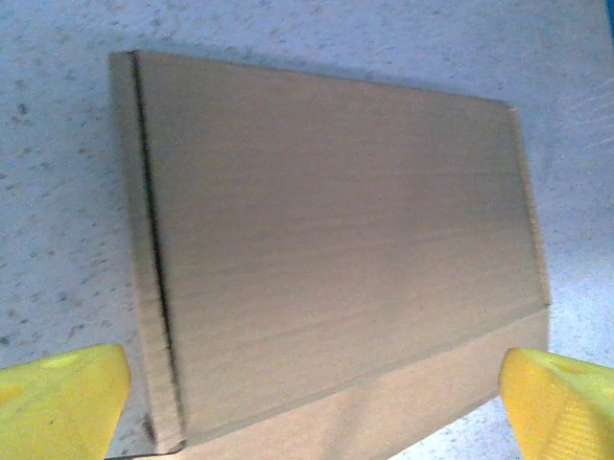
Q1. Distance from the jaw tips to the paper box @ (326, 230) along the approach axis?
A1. I'd say 3.9 in.

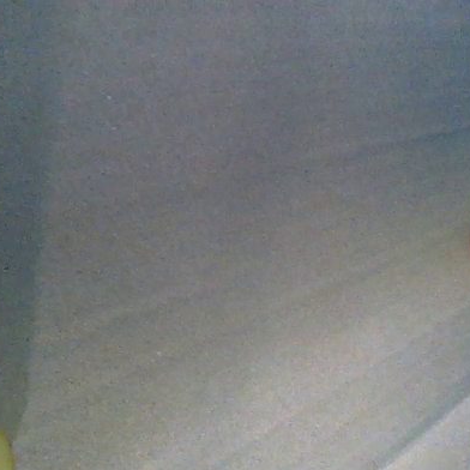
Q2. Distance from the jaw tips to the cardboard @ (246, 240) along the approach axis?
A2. I'd say 2.1 in.

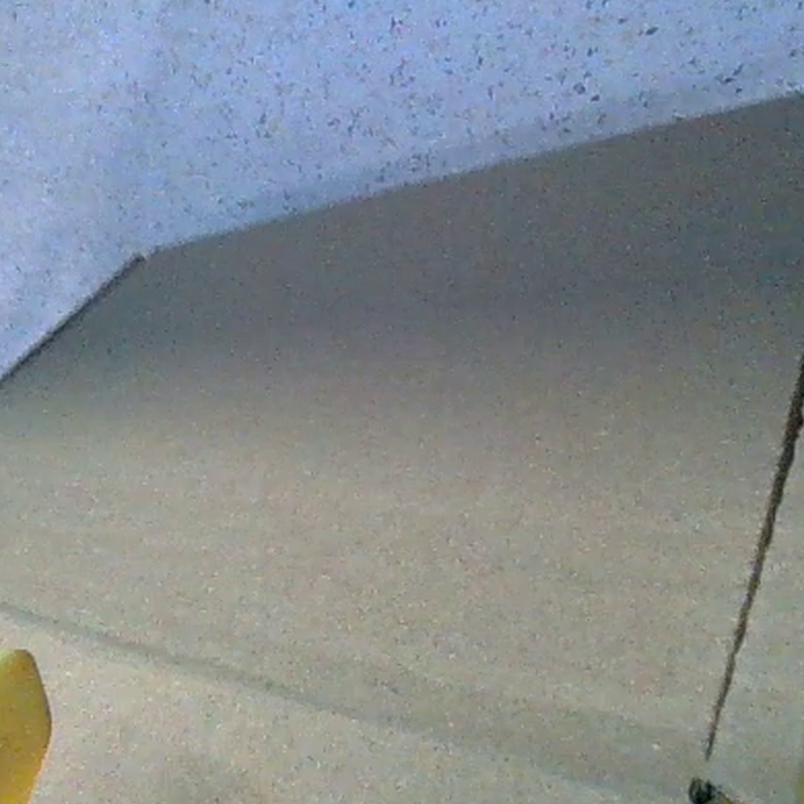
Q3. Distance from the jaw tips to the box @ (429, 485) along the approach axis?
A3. I'd say 2.2 in.

